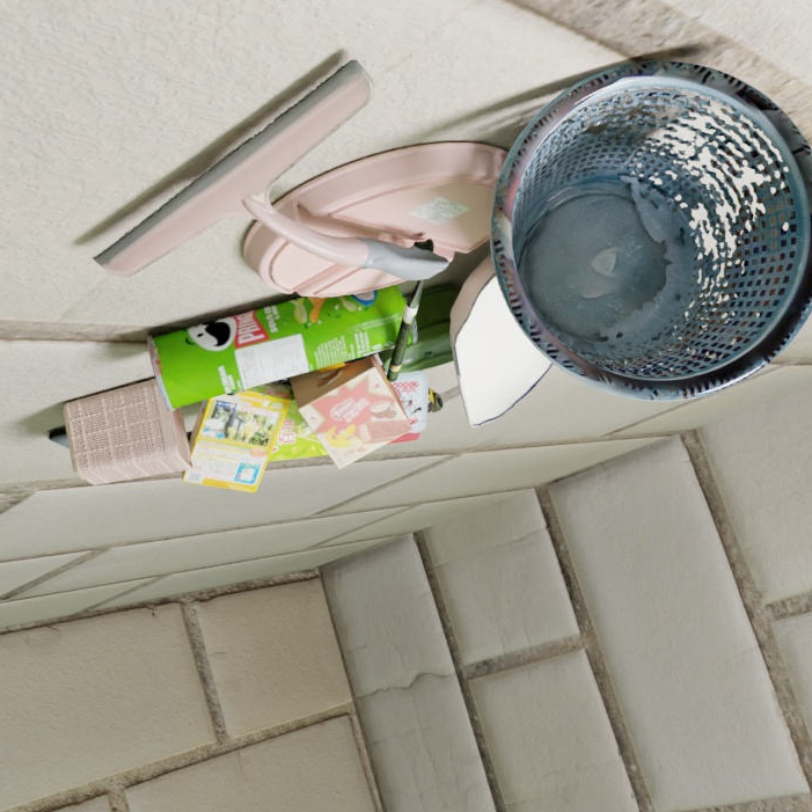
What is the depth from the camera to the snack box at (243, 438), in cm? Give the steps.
Edge pixels: (272, 384), (230, 490)
True size across the line of sight ≈ 12.4 cm
Apparent size = √((272 - 230)² + (490 - 384)²) = 114 px
Focal length ≈ 1060 px
Distance = focal length × true size / apparent size = 1060 × 12.4 / 114 = 115.3 cm
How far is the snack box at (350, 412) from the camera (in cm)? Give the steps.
Edge pixels: (312, 372), (357, 461)
True size across the line of sight ≈ 10.7 cm
Apparent size = √((357 - 312)² + (461 - 372)²) = 100 px
Distance = focal length × true size / apparent size = 1060 × 10.7 / 100 = 113.4 cm
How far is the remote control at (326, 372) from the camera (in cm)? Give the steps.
Edge pixels: (279, 383), (382, 361)
True size across the line of sight ≈ 11.8 cm
Apparent size = √((382 - 279)² + (383 - 361)²) = 105 px
Distance = focal length × true size / apparent size = 1060 × 11.8 / 105 = 119.1 cm
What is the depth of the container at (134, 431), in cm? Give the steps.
Edge pixels: (68, 446), (184, 420)
True size across the line of sight ≈ 12.4 cm
Apparent size = √((184 - 68)² + (446 - 420)²) = 119 px
Distance = focal length × true size / apparent size = 1060 × 12.4 / 119 = 110.5 cm
